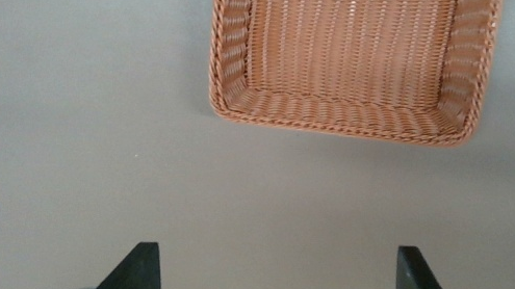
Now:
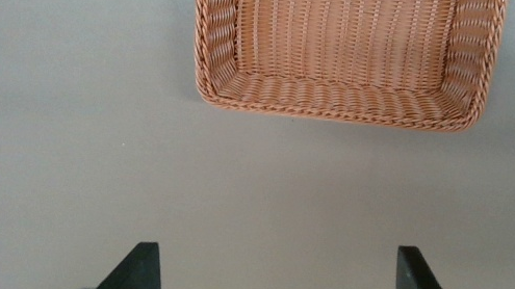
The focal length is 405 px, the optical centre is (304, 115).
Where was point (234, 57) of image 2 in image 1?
[244, 75]
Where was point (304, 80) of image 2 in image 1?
[309, 97]
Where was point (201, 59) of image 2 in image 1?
[215, 75]
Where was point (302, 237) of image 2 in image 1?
[304, 248]
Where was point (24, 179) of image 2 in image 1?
[40, 187]
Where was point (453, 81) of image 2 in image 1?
[448, 100]
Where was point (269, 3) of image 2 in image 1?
[279, 25]
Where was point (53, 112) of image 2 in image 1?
[72, 124]
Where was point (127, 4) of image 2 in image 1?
[146, 24]
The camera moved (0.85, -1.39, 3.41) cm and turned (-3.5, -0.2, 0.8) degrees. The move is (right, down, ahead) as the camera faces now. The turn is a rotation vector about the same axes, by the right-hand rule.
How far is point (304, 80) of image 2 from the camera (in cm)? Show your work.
Match in image 1: (309, 97)
Lens distortion: small
With the camera's turn undone = (309, 97) rotated by (3.5, 0.2, -0.8) degrees = (310, 72)
Shift in y = 72 - 80 = -8 px, too small to triangulate
Depth ≈ 53.0 cm
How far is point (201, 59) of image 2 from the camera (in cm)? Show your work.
Match in image 1: (215, 75)
Lens distortion: small
With the camera's turn undone = (215, 75) rotated by (3.5, 0.2, -0.8) degrees = (215, 51)
Shift in x = 215 - 201 = 14 px
Pixels from centre = 215 - 304 = -89 px
Depth = (focal length * move right - pixels from centre * move ahead) / shift = (405 * 0.85 - (-89) * 3.41) / 14 = (344.25 - (-303.49)) / 14 = 647.74 / 14 = 46.3 cm
